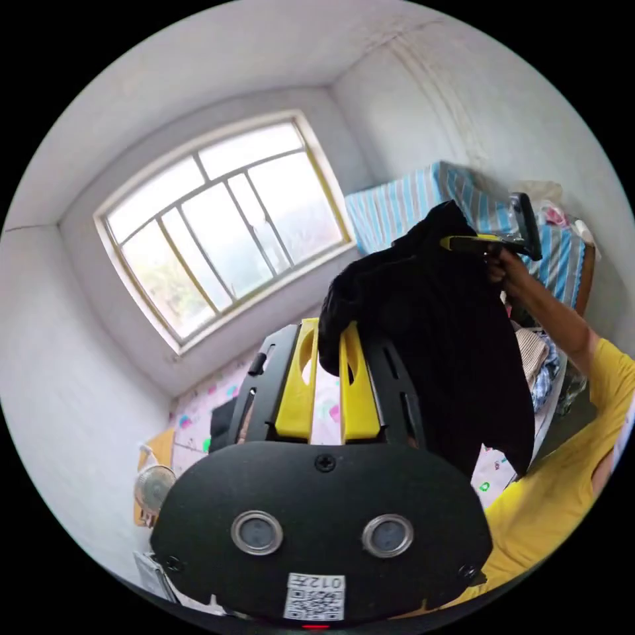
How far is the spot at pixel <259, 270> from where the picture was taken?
Its depth is about 206.1 centimeters.
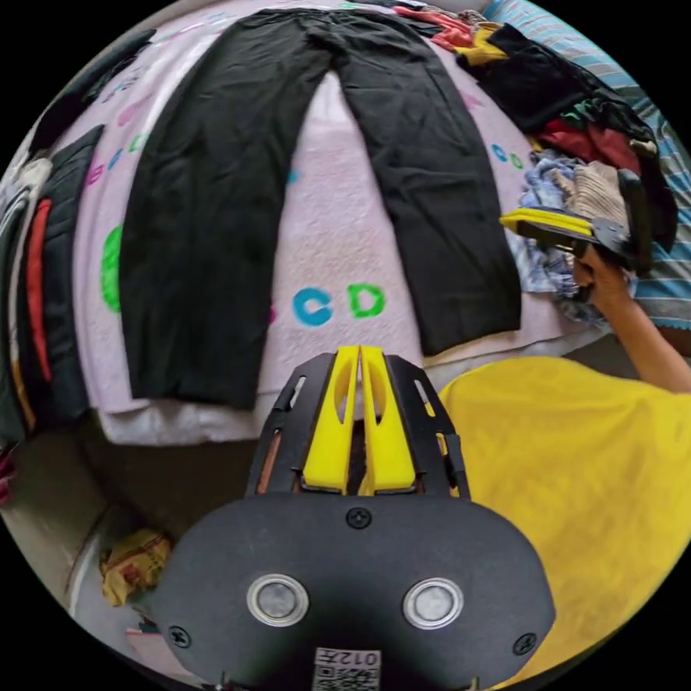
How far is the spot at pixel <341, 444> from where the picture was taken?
Its depth is about 7.2 centimeters.
